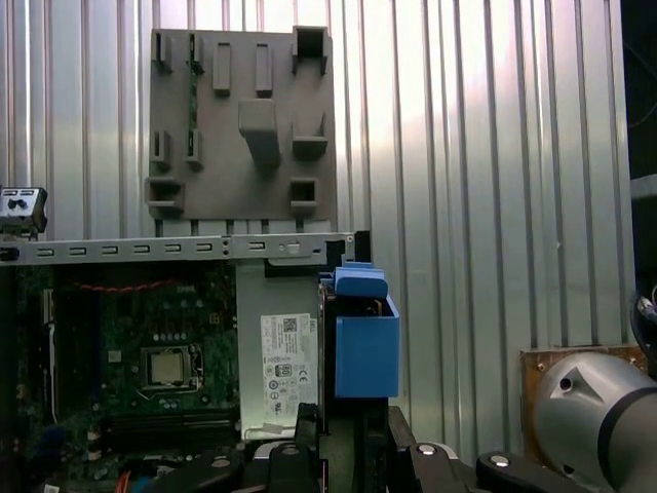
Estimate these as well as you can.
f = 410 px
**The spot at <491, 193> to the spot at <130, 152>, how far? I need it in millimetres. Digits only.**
424

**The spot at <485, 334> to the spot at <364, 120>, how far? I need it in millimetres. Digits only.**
292

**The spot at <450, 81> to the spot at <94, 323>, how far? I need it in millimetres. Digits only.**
488

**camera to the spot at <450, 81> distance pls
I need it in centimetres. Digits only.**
49.0

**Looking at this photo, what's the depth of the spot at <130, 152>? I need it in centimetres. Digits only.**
45.7

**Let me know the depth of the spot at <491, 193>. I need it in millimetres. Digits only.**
490

